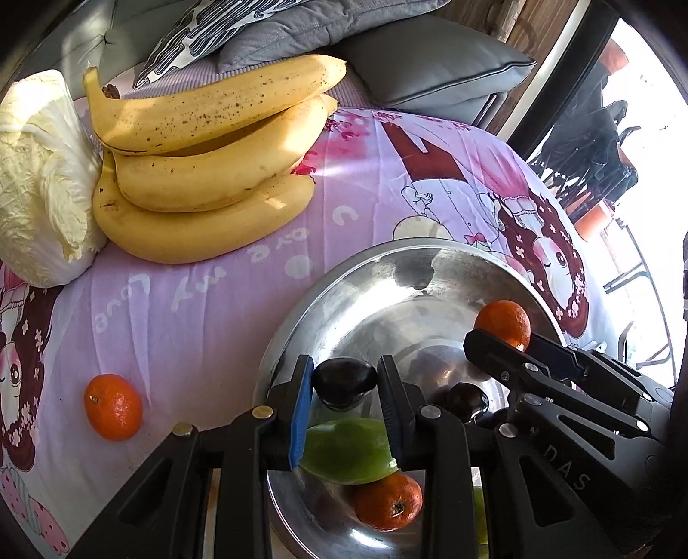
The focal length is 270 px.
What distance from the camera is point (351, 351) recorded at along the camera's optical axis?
0.156 metres

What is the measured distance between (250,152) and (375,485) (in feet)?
0.661

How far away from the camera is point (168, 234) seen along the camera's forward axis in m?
0.139

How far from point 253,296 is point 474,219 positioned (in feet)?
0.695

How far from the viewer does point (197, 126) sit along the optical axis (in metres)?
0.110

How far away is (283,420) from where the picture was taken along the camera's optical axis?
0.238 ft

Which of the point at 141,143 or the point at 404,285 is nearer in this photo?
the point at 141,143

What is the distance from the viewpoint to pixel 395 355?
16.2 centimetres

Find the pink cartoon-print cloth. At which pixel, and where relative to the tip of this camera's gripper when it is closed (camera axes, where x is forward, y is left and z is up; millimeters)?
(193,309), offset (18, 95, 26)

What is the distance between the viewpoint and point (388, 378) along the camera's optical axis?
97 millimetres

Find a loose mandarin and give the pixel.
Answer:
(112, 406)

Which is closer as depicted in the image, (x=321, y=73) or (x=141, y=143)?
(x=141, y=143)

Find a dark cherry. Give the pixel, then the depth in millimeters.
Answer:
(345, 380), 102 millimeters

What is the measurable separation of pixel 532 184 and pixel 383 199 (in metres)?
0.271

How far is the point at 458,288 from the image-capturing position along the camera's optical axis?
181mm

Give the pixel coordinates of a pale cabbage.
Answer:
[38,181]

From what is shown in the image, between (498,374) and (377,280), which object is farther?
(377,280)

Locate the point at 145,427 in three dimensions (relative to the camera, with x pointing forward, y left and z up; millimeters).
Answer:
(112, 120, -80)

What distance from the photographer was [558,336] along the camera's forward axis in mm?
156

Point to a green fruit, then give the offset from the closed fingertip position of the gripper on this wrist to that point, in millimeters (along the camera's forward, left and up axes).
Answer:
[348,452], offset (-23, -3, -38)

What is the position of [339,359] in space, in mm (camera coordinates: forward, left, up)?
(108, 1, -27)

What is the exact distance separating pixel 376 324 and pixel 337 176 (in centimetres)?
13.8

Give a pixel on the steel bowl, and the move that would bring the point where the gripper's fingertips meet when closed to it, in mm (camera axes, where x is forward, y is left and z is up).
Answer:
(345, 283), offset (12, -1, 41)
